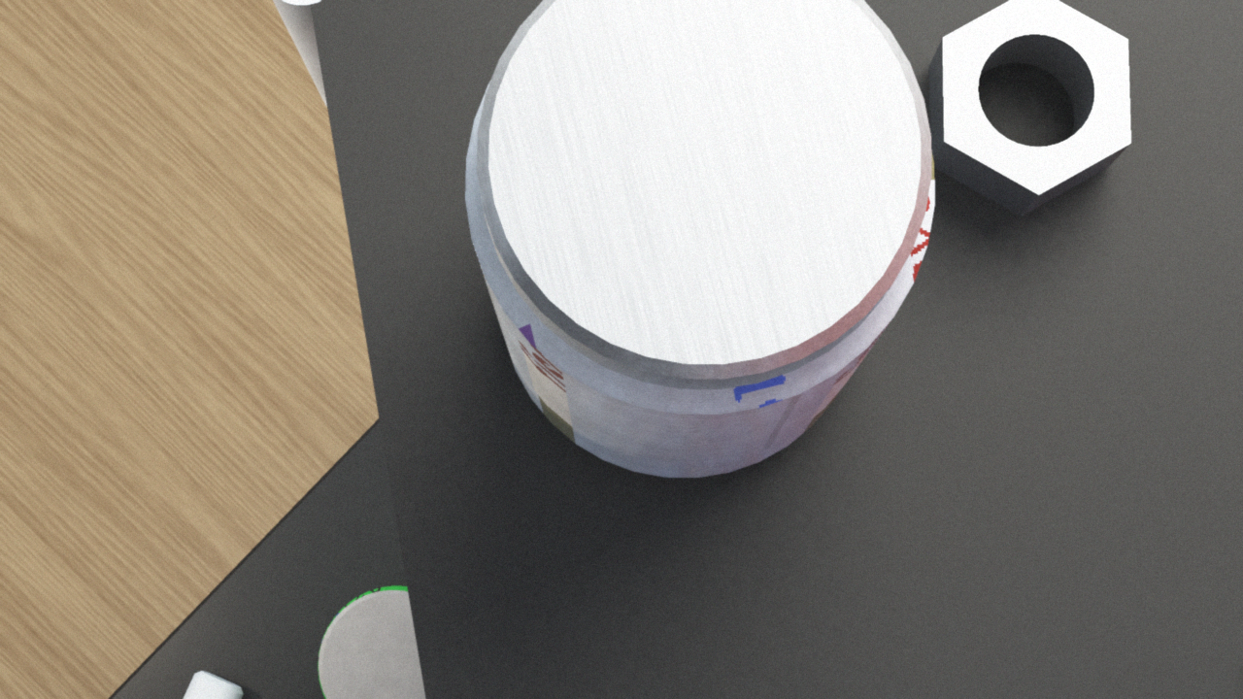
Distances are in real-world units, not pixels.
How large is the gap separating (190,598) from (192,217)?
0.306m

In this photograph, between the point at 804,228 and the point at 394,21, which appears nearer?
the point at 804,228

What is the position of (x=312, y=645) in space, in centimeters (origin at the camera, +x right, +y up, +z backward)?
(-15.0, -14.3, -102.8)

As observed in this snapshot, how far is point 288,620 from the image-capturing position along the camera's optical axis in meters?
1.030

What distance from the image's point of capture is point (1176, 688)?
1.443 feet

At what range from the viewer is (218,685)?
39.57 inches

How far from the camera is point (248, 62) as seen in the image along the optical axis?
173.8 cm

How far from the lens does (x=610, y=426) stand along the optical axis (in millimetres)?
381

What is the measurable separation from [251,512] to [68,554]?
147mm

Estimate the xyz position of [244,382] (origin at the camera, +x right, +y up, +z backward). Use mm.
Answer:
(-301, -27, -1696)

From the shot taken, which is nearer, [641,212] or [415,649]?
[641,212]

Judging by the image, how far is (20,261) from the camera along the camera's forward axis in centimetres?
171.2

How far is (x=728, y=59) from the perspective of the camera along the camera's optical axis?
330 millimetres

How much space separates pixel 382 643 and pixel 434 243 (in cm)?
49.1

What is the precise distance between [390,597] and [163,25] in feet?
3.097

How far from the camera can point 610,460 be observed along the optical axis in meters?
0.437

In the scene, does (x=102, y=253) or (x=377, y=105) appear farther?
(x=102, y=253)

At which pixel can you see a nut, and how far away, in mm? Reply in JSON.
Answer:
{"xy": [1055, 50], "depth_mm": 448}
